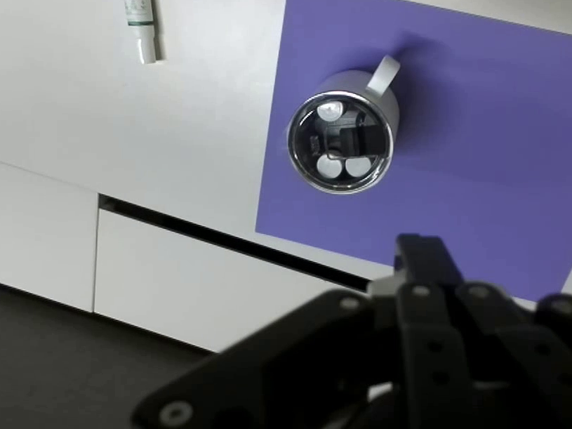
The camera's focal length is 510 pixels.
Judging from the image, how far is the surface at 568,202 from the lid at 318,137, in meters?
Best guess: 0.255 m.

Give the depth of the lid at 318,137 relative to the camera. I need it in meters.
Roughly 0.412 m.

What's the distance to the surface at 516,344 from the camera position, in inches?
The camera is 3.8 in from the surface at 516,344.

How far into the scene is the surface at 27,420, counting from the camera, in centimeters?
Maybe 58.1 cm.

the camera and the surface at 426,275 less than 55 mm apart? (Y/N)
N

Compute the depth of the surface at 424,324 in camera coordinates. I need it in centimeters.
Somewhere near 10.6 cm.

